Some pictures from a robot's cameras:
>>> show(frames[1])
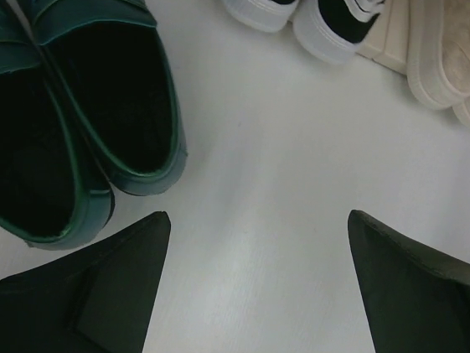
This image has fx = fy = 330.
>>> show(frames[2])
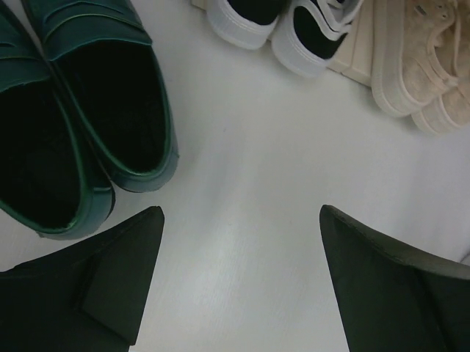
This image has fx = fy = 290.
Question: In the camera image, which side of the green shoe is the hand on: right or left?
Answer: right

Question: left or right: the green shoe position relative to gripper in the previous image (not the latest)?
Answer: left

